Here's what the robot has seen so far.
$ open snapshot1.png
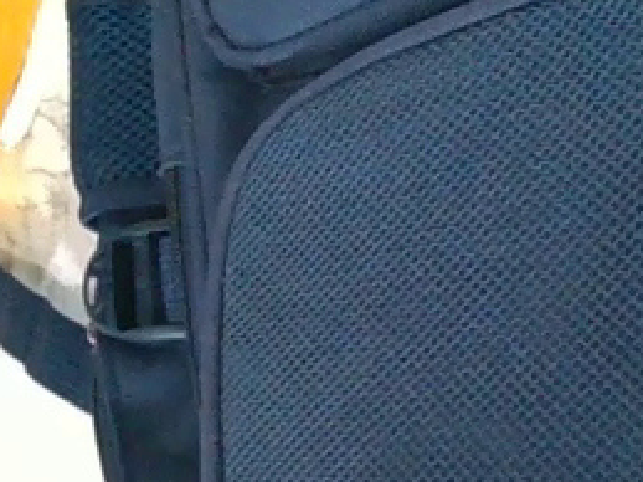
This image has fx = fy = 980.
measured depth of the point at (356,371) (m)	0.19
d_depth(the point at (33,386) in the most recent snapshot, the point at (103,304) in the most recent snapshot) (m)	0.08
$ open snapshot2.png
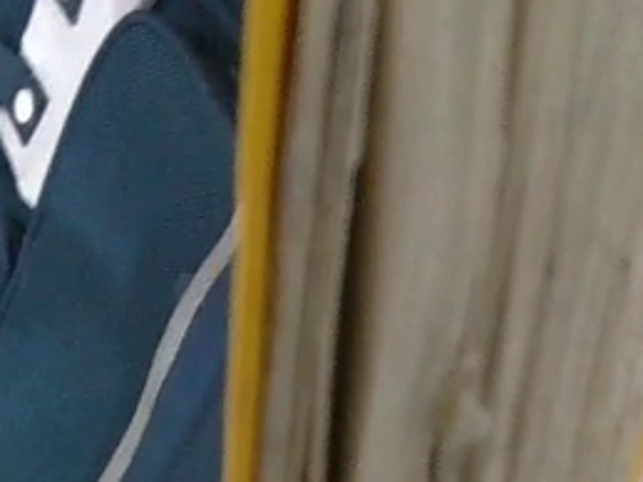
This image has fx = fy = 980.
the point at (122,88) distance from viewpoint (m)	0.35
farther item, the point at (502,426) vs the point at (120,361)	point at (120,361)
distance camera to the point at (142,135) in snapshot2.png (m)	0.33
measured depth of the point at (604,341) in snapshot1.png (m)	0.16
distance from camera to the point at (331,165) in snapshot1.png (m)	0.21
